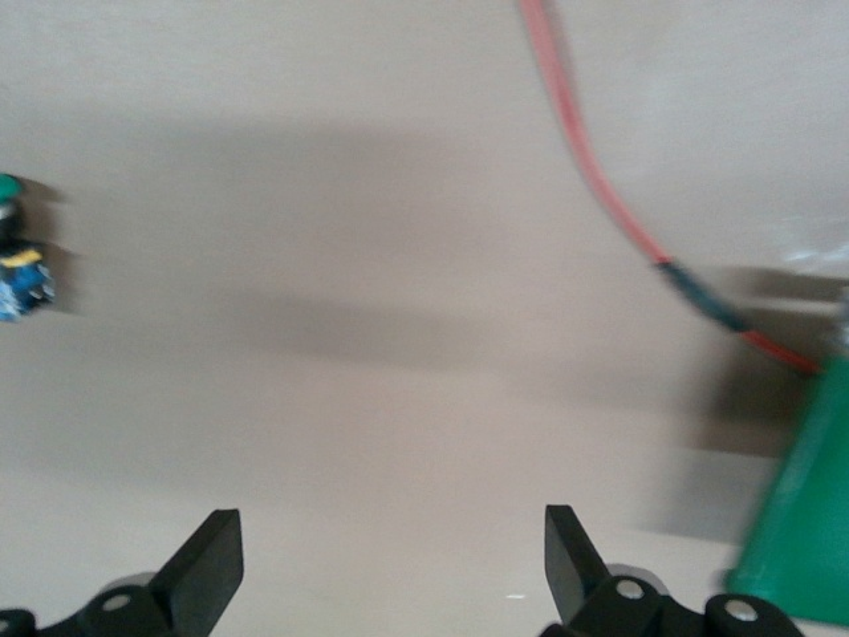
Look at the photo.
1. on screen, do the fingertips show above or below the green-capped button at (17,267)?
Below.
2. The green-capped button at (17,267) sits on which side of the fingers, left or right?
Left.
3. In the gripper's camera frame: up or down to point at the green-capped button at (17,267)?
Up.
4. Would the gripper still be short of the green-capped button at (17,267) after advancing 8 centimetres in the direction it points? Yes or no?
Yes.
